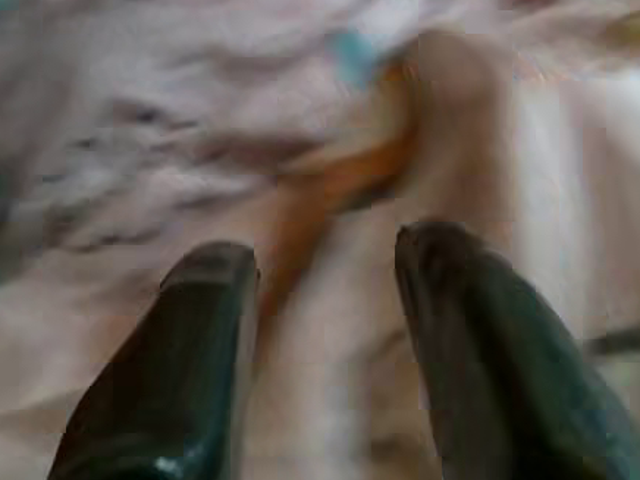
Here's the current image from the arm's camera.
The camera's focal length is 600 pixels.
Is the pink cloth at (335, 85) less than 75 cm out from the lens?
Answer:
Yes
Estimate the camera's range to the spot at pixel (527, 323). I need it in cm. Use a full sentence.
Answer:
Looking through the camera, the spot at pixel (527, 323) is about 6.6 cm away.
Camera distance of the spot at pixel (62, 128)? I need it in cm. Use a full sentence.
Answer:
Measured from the camera, the spot at pixel (62, 128) is 30.5 cm away.
